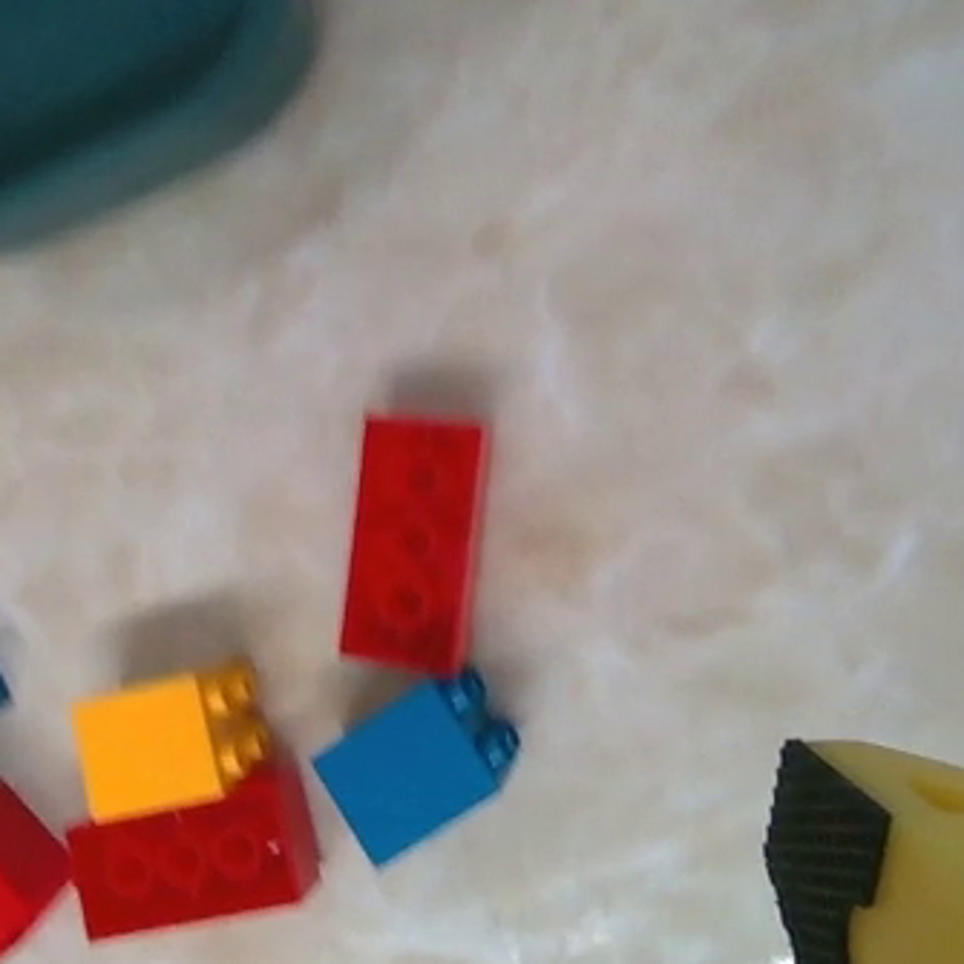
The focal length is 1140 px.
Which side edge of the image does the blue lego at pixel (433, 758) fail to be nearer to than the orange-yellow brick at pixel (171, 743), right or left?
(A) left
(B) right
(A)
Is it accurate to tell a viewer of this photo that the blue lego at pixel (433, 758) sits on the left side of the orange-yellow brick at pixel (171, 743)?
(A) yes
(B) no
(B)
